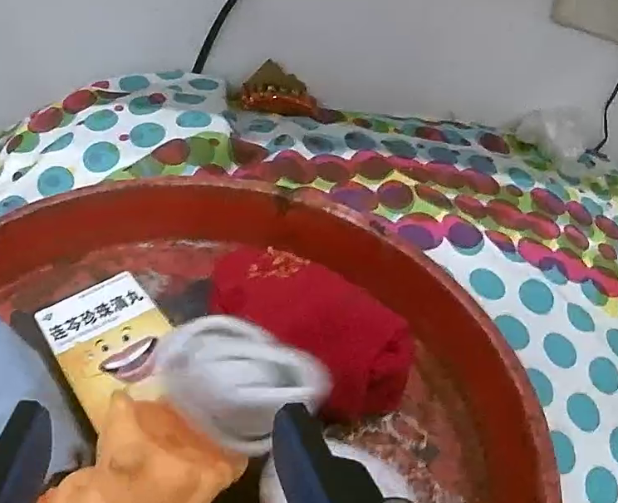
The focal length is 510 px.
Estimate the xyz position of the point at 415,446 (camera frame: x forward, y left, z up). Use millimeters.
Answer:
(199, -48, -78)

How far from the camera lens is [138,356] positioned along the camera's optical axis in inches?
7.08

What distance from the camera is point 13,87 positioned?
14.38 inches

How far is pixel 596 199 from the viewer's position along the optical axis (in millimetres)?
353

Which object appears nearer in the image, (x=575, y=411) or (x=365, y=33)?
(x=575, y=411)

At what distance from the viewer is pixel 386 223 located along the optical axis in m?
0.295

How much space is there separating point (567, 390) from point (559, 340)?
30 mm

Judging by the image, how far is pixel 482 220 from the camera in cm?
31.1

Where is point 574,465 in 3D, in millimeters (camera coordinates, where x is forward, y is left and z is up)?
(202, -132, -93)

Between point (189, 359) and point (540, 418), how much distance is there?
0.441 feet

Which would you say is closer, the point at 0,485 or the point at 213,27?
the point at 0,485

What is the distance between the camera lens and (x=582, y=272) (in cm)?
29.2

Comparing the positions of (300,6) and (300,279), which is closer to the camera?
(300,279)

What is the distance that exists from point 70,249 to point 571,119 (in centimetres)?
38.2

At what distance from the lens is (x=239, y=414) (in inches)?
5.31

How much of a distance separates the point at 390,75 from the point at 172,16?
16.6 centimetres

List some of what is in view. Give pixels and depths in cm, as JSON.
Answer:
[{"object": "grey sock roll", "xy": [236, 387], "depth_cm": 13.6}, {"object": "red basin", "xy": [484, 350], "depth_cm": 20.2}]

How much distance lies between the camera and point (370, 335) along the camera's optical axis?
6.96 inches
